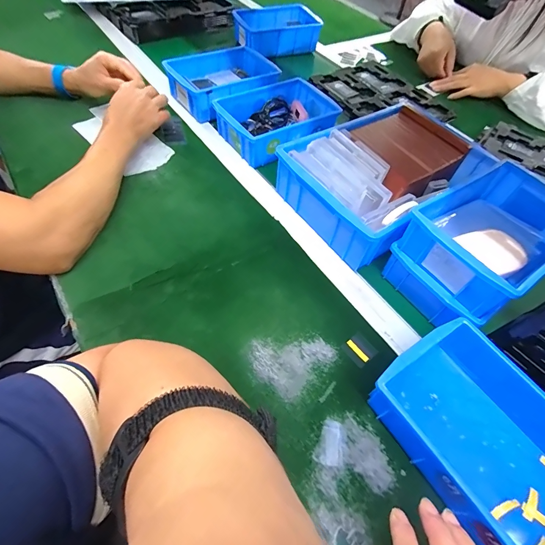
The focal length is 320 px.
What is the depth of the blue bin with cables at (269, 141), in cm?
59.3
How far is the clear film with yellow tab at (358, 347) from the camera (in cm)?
37.6
